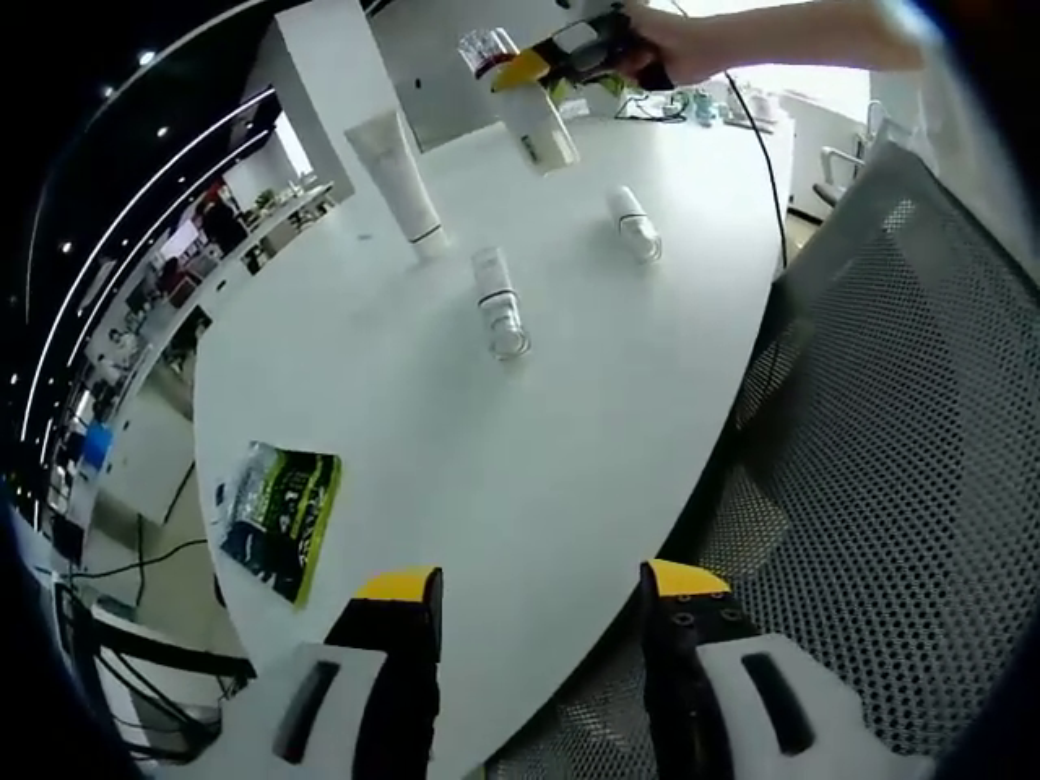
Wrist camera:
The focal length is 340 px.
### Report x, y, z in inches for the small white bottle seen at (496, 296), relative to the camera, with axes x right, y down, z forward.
[-1.1, -3.2, 9.3]

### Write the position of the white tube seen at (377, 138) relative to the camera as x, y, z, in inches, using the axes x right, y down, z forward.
[-6.2, -10.6, 9.3]

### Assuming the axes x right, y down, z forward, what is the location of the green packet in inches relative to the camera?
[-7.8, 2.4, 8.4]

